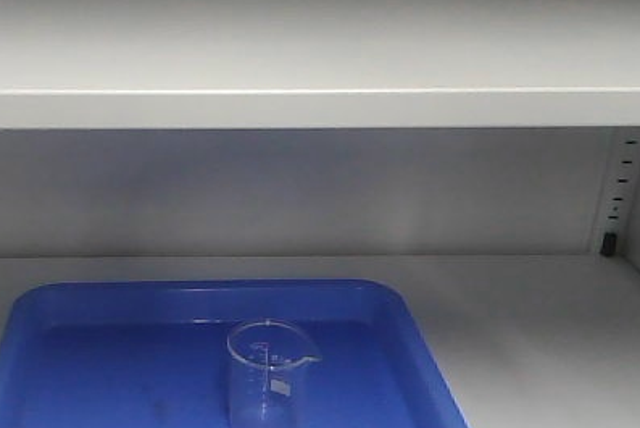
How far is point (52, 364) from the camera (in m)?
0.641
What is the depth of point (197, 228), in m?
0.815
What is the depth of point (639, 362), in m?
0.654
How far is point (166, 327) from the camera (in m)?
0.690
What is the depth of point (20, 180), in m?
0.779
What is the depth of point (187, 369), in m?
0.638
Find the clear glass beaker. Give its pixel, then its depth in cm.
(263, 402), 58.9 cm
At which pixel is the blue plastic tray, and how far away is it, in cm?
(95, 404), 59.6 cm
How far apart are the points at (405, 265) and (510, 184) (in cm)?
13.5
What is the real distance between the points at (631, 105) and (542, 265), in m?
0.449
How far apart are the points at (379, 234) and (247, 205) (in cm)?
13.9
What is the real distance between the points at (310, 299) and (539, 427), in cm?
20.7
